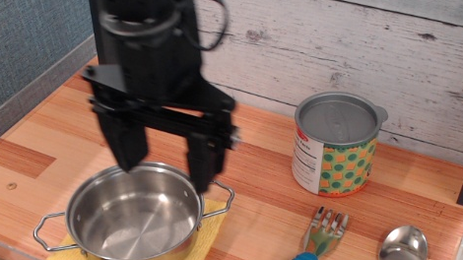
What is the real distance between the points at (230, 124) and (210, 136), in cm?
1.3
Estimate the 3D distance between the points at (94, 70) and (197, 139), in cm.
8.2
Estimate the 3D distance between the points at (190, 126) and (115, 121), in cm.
5.1
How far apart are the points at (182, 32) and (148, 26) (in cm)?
3.3
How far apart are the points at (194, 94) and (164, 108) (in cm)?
3.1
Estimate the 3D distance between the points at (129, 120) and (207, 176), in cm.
6.1
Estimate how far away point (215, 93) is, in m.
0.333
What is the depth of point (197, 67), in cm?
35.4
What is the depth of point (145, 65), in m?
0.321
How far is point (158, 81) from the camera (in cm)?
32.4
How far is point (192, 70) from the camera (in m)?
0.351
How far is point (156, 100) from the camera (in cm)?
33.5
